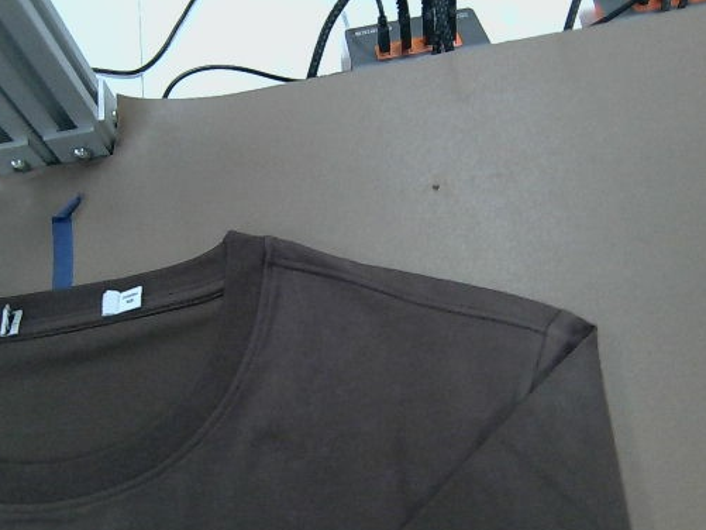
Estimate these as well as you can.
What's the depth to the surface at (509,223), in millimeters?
Approximately 335 mm
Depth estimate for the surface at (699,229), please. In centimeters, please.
Approximately 32.9 cm
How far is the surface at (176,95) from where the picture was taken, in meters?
Approximately 0.502 m
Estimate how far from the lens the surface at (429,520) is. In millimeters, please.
Approximately 283 mm
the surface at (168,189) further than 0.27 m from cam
Yes
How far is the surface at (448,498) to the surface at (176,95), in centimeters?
Approximately 36.4 cm
